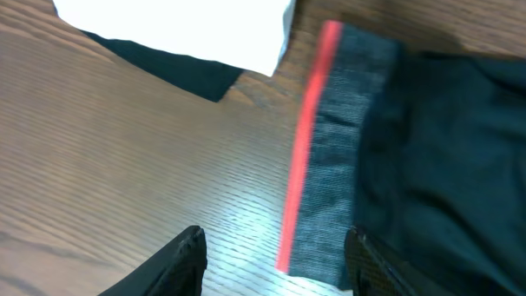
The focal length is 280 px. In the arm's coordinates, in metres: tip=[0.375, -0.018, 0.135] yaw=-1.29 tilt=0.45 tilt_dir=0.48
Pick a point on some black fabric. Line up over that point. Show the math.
Black fabric: pixel (206, 77)
Spot straight below the gripper: (290, 177)
Offset right in the picture ≈ -0.072 m
Offset up in the picture ≈ 0.083 m
Picture right, in the arm's axes = (cos(yaw), sin(yaw)) = (cos(-1.29), sin(-1.29)) = (0.277, -0.961)
Picture up, in the arm's axes = (-sin(yaw), cos(yaw)) = (0.961, 0.277)
Move = offset right · picture right + offset up · picture up = -0.072 · (0.277, -0.961) + 0.083 · (0.961, 0.277) = (0.060, 0.092) m
Target = tip + move = (0.375, -0.018) + (0.060, 0.092) = (0.435, 0.074) m
Distance to move = √(0.060² + 0.092²) = 0.110 m
Lined up to begin with (within 0.02 m)? 0.110 ≥ 0.02, so no
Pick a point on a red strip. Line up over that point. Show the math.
Red strip: pixel (331, 31)
Spot straight below the gripper: (290, 177)
Offset right in the picture ≈ 0.031 m
Offset up in the picture ≈ 0.119 m
Picture right, in the arm's axes = (cos(yaw), sin(yaw)) = (cos(-1.29), sin(-1.29)) = (0.277, -0.961)
Picture up, in the arm's axes = (-sin(yaw), cos(yaw)) = (0.961, 0.277)
Move = offset right · picture right + offset up · picture up = 0.031 · (0.277, -0.961) + 0.119 · (0.961, 0.277) = (0.123, 0.003) m
Target = tip + move = (0.375, -0.018) + (0.123, 0.003) = (0.498, -0.015) m
Distance to move = √(0.123² + 0.003²) = 0.123 m
Lined up to begin with (within 0.02 m)? 0.123 ≥ 0.02, so no
